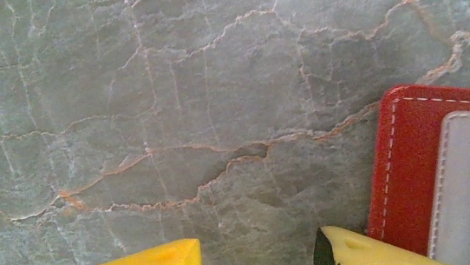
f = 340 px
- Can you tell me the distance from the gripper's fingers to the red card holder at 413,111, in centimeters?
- 5.3 cm
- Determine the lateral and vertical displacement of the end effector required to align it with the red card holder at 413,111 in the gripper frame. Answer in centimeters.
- Right 3.7 cm; up 3.8 cm
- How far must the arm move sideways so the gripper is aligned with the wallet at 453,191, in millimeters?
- Right 49 mm
